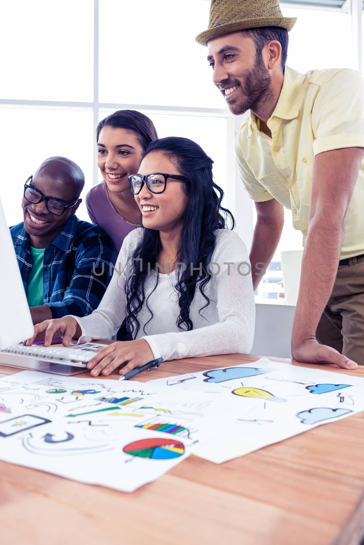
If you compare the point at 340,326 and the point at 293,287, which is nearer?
the point at 340,326

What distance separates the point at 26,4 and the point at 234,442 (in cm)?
424

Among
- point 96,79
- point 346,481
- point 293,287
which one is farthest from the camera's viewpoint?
point 96,79

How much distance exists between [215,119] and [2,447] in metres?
3.94

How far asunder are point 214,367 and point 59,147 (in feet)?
11.0

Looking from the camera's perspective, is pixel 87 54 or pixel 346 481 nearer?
pixel 346 481

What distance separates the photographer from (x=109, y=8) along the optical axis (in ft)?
12.7

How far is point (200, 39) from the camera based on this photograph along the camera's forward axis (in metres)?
1.45

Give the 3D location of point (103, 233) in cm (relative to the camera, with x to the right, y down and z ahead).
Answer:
(-31, -15, 184)

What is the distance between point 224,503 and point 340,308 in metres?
1.18

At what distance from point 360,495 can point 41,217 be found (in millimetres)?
1553

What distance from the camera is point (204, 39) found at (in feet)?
4.74

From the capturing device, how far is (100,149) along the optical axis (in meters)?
1.84

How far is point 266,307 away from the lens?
1456mm

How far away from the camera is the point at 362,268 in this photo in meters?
1.40

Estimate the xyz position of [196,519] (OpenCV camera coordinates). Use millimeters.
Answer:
(11, 187, 358)

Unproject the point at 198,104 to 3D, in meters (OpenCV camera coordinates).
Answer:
(0.14, -1.44, 4.00)

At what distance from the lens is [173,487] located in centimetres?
41

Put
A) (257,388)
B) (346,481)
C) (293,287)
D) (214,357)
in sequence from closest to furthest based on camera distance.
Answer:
1. (346,481)
2. (257,388)
3. (214,357)
4. (293,287)

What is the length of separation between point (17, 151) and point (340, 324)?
318cm

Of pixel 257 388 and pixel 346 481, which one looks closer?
pixel 346 481

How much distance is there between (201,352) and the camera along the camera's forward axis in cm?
103

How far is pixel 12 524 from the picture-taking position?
349 mm
